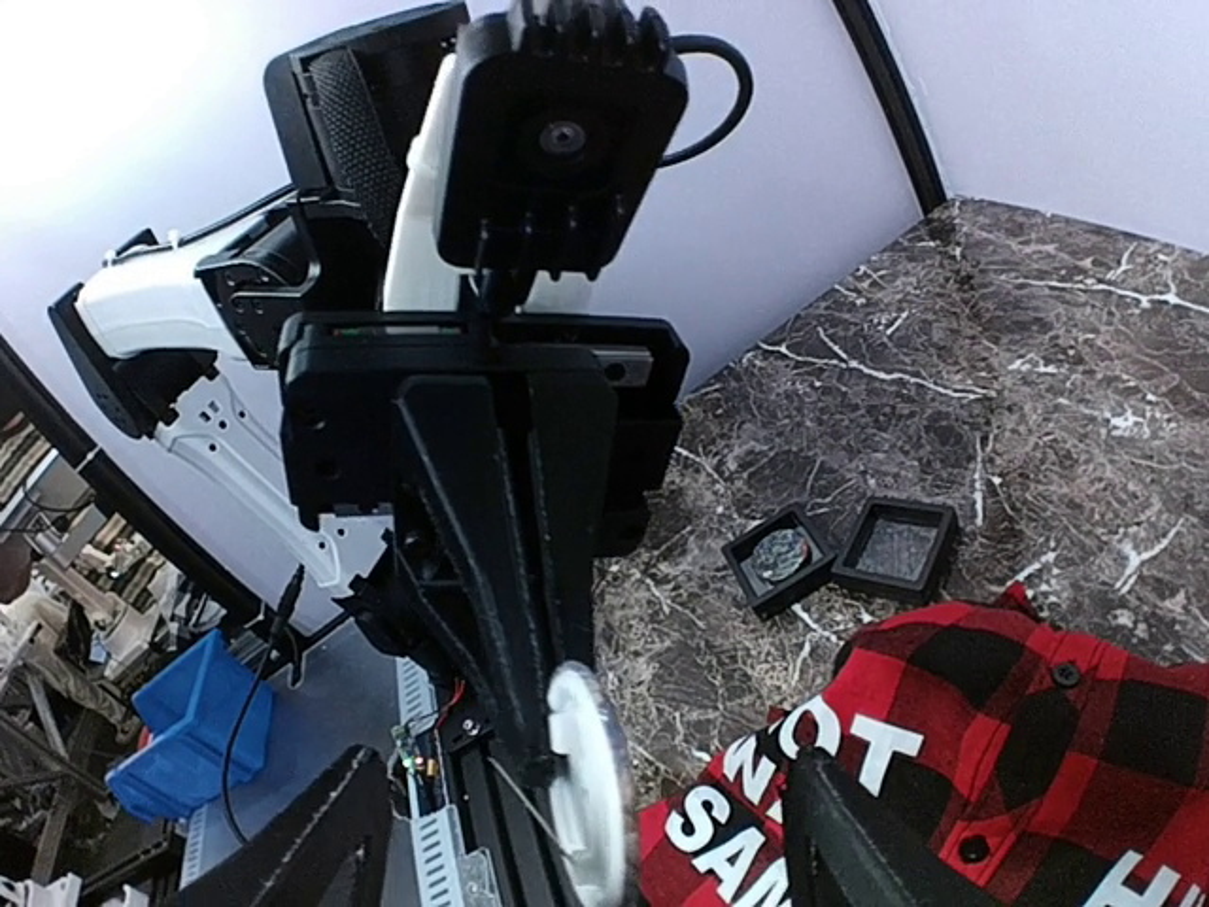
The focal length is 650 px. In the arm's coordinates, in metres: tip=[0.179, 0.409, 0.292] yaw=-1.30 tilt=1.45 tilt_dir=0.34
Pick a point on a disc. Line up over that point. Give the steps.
Disc: at (582, 775)
Where the gripper would land: (588, 782)
Error right in the picture ≈ 0.002 m
Error up in the picture ≈ -0.001 m
Picture right, in the arm's axes = (cos(yaw), sin(yaw)) = (cos(-1.30), sin(-1.30)) = (0.267, -0.964)
Picture up, in the arm's axes = (-sin(yaw), cos(yaw)) = (0.964, 0.267)
Move = error right * picture right + error up * picture up = 0.002 * (0.267, -0.964) + (-0.001) * (0.964, 0.267) = (0.000, -0.002) m
Goal = tip + move = (0.179, 0.409) + (0.000, -0.002) = (0.179, 0.407) m
Length of the move = sqrt(0.000^2 + (-0.002)^2) = 0.002 m
Lined up before the move (within 0.02 m)? 0.002 < 0.02, so yes
